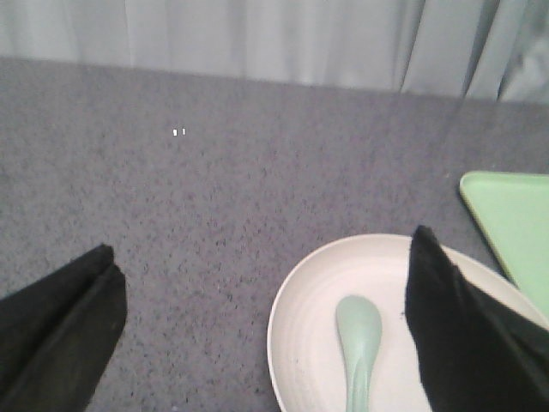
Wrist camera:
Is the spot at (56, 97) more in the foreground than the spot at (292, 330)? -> No.
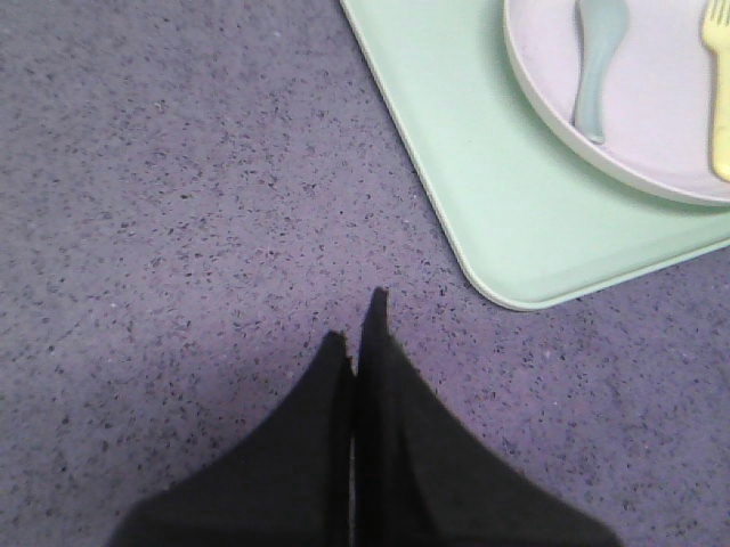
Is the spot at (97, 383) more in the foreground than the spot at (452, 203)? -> Yes.
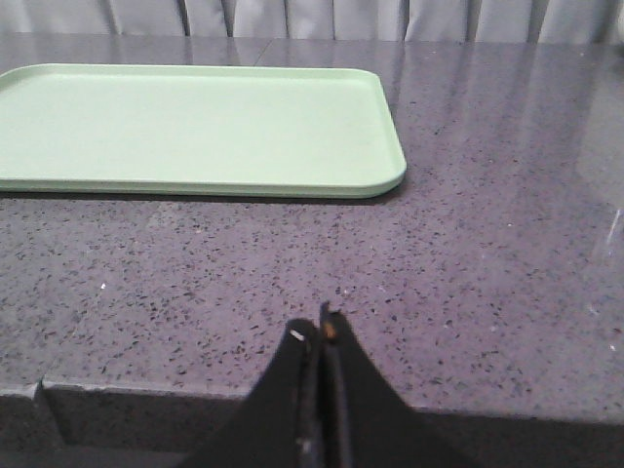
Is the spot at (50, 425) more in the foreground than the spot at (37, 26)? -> Yes.
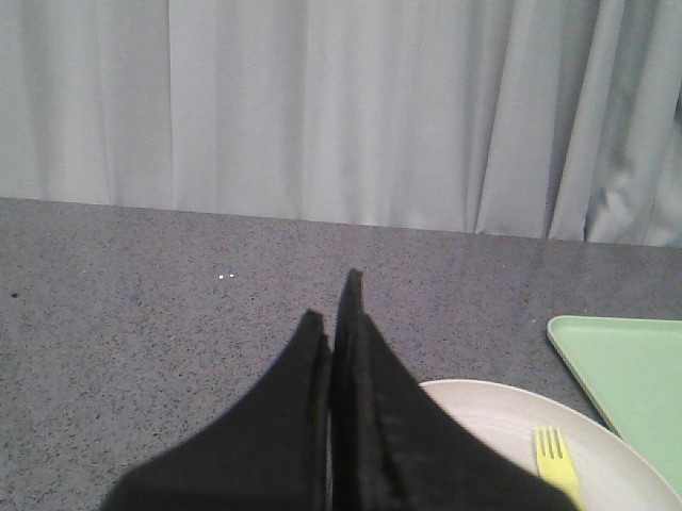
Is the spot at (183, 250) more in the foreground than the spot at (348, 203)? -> Yes.
